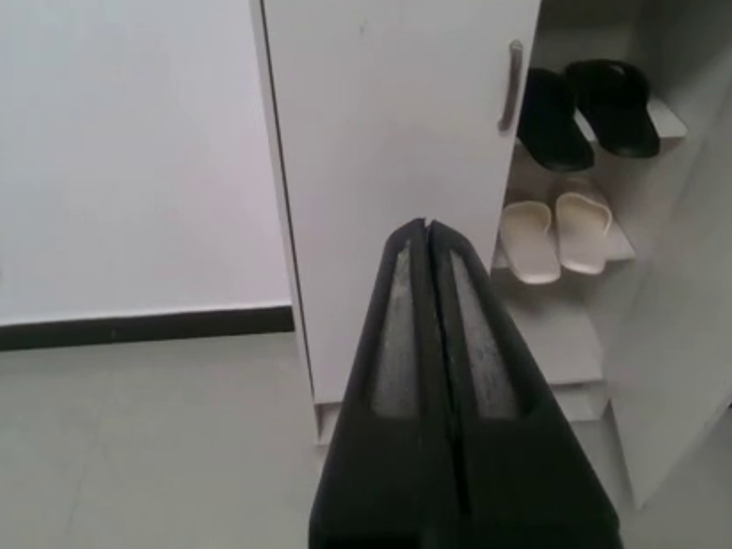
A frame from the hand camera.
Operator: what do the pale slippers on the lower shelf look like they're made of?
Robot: plastic or rubber-like foam
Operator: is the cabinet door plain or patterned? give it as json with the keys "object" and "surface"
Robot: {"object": "cabinet door", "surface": "plain"}
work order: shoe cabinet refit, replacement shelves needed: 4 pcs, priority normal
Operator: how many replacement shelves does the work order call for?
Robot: 4 pcs
Operator: Estimate how far from the lens the cabinet at (400, 134) is. Report lengths in cm. Reply in plain English.
Robot: The cabinet at (400, 134) sits about 57.0cm away.
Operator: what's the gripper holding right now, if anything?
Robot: nothing, the jaws are closed and empty
